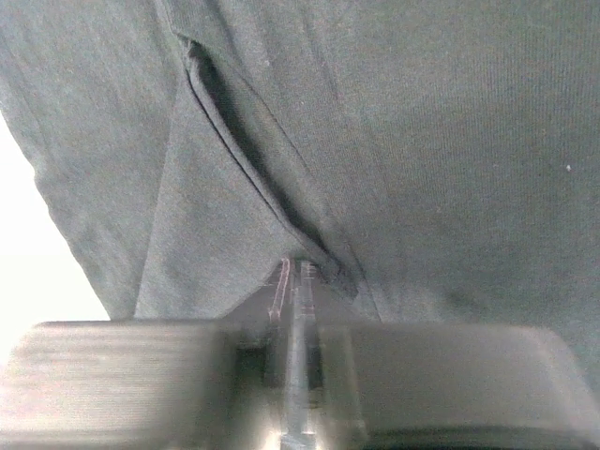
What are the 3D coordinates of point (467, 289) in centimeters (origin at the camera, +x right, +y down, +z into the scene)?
(6.3, 2.5, 13.9)

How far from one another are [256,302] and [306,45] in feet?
0.270

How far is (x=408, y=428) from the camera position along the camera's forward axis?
0.029 m

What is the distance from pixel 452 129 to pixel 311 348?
0.320 ft

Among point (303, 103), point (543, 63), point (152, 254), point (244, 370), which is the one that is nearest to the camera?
point (244, 370)

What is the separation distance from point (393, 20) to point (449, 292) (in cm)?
9.8

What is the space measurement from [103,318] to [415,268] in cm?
19.7

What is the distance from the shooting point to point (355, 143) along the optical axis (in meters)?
0.126

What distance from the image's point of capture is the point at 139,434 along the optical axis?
0.094ft

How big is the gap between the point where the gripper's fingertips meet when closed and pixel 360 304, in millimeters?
34

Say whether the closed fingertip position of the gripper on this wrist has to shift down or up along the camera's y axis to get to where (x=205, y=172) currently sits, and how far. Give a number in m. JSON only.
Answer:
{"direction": "up", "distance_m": 0.038}

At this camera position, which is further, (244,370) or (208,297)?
(208,297)

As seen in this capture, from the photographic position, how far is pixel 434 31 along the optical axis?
4.19 inches

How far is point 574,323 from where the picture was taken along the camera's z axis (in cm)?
13.3

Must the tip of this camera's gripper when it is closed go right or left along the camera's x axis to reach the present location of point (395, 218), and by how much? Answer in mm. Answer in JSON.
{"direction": "right", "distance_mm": 37}

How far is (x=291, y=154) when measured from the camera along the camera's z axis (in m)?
0.135

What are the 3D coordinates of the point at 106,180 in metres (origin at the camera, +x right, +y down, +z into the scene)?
(-0.091, -0.021, 0.170)

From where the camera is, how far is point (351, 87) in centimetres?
11.9

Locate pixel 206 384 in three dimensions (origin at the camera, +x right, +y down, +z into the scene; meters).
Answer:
(-0.008, 0.014, 0.031)

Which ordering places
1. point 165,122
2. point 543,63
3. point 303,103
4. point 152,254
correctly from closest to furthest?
point 543,63 → point 303,103 → point 165,122 → point 152,254

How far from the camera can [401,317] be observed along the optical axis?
156 millimetres

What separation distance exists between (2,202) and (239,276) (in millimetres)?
156

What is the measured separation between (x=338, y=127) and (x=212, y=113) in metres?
0.045

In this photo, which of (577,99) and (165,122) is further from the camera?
(165,122)

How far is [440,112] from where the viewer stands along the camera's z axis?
0.373 feet

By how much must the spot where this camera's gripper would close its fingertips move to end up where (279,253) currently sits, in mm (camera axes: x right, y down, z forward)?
(-6, -6, 3)
